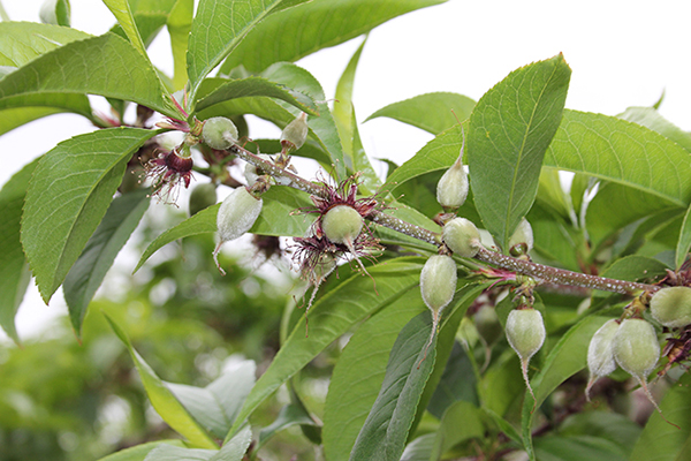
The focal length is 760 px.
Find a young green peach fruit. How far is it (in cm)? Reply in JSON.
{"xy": [525, 337], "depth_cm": 18.3}
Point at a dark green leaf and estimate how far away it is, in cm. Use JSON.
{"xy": [514, 142], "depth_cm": 18.4}
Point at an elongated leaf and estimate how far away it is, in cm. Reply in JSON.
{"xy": [333, 323], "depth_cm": 21.9}
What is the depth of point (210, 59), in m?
0.18
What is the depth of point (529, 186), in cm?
18.9
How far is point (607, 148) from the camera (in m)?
0.20
